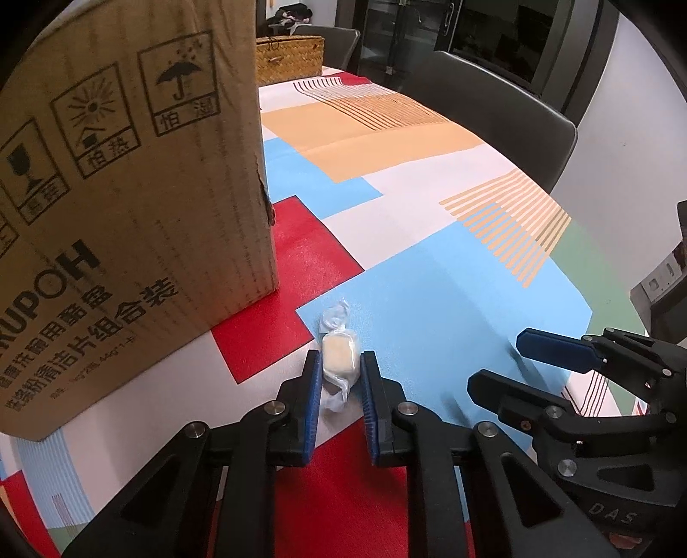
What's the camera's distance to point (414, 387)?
12.7 centimetres.
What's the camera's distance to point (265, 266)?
11.9 centimetres.
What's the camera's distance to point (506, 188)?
24.2 centimetres.
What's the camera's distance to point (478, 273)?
17.1 centimetres.
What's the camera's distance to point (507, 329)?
15.0 centimetres.
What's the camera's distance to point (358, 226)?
18.0 centimetres.
